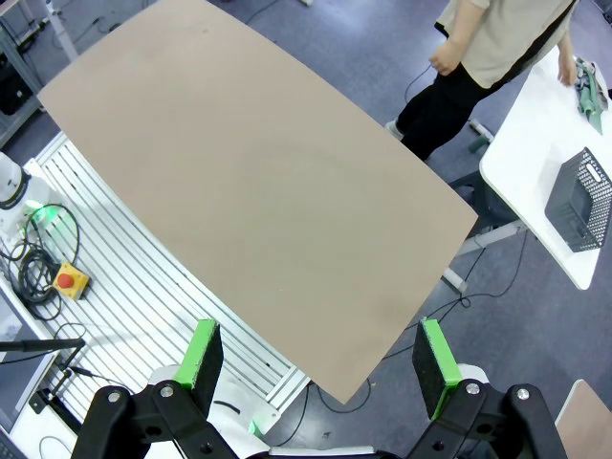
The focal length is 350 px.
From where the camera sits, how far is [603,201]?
3.100ft

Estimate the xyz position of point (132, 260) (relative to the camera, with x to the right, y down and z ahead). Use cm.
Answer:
(-46.1, 6.2, 83.5)

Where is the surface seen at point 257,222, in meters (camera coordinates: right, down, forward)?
(-0.111, -0.032, 0.767)

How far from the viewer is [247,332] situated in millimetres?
842

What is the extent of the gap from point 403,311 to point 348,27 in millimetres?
2100

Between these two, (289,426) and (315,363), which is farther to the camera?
(289,426)

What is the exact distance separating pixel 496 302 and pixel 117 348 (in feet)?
6.29

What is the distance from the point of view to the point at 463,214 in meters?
0.86

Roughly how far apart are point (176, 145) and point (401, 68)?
1.83m

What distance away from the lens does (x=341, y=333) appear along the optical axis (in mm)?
738

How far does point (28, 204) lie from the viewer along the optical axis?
2.380 ft

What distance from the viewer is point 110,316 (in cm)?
79.2

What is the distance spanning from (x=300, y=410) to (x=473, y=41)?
171.7 centimetres

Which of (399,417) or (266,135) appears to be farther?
(399,417)

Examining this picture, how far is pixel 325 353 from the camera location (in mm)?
723

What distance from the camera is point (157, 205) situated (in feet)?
2.42

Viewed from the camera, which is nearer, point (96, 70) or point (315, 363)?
point (315, 363)
